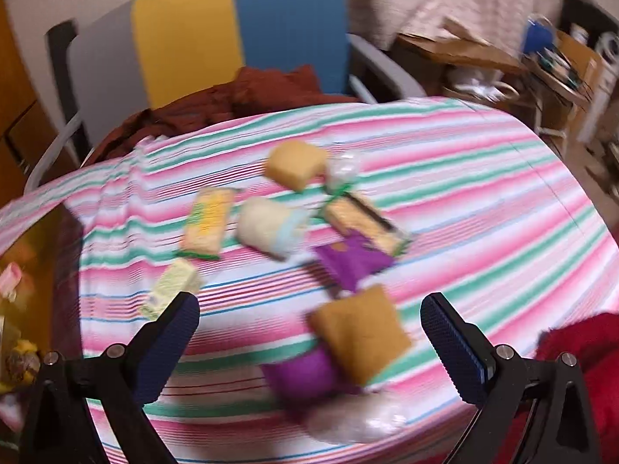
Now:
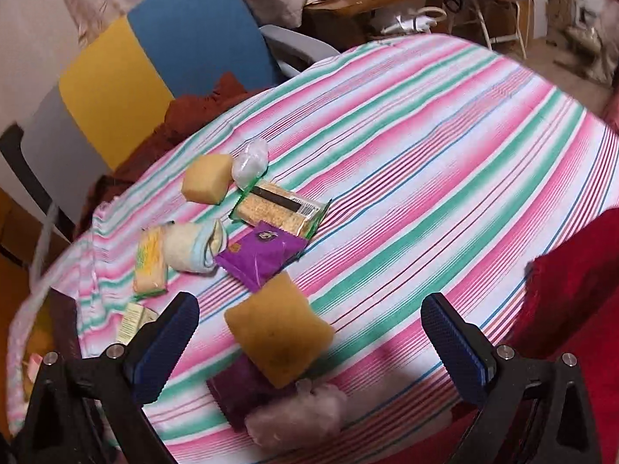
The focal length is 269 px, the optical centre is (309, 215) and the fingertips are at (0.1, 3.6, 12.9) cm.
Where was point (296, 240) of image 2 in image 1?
[385, 257]
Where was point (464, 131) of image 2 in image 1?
[521, 213]
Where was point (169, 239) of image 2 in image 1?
[256, 209]
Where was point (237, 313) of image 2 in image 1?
[336, 309]
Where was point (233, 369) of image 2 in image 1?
[299, 359]
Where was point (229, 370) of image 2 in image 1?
[294, 360]
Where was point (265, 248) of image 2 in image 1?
[365, 256]
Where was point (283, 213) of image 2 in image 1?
[375, 228]
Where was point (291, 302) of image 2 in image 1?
[386, 312]
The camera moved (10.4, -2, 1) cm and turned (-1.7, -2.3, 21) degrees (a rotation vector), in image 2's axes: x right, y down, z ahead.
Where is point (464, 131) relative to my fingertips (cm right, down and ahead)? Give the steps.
Same point in image 1: (521, 213)
Lens distortion: too large to triangulate
Depth by eye ≈ 26.3 cm
Right of the camera ≈ 18.1 cm
Down from the camera ≈ -9.8 cm
From the fingertips = (right, down, depth) - fingertips = (18.1, -9.8, 26.3) - (0.1, 3.6, 12.9) = (18.0, -13.4, 13.4) cm
Between the fingers? no
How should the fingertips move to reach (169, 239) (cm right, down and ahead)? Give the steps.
Same point in image 1: (256, 209)
Lens distortion: too large to triangulate
Depth by eye ≈ 26.4 cm
Right of the camera ≈ -15.2 cm
Down from the camera ≈ 2.6 cm
From the fingertips = (right, down, depth) - fingertips = (-15.2, 2.6, 26.4) - (0.1, 3.6, 12.9) = (-15.3, -1.0, 13.5) cm
Between the fingers? no
